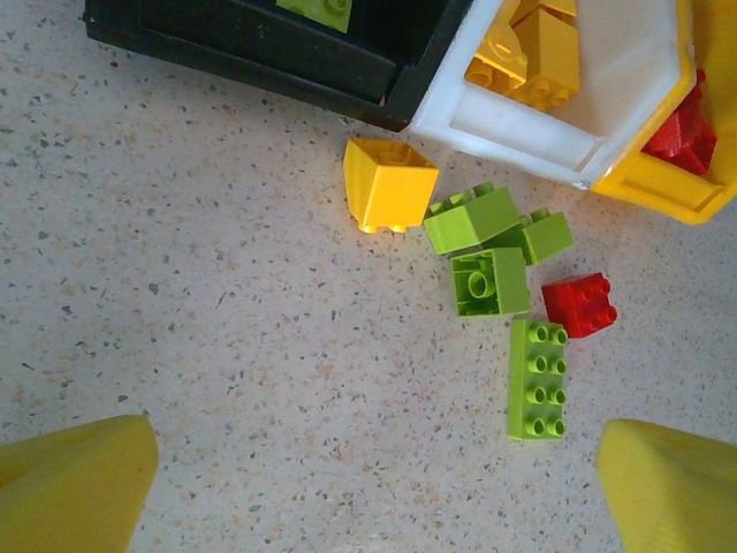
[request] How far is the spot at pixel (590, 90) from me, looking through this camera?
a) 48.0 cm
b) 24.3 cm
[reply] b)
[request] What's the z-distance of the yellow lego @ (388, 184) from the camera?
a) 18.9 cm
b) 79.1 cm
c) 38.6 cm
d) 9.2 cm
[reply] a)
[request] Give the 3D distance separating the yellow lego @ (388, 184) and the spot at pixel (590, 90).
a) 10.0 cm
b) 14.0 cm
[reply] b)
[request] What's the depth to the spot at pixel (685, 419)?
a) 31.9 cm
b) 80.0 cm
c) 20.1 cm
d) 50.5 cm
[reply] a)
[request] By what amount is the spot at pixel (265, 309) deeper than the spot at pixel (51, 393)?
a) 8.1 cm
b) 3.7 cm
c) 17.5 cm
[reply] b)
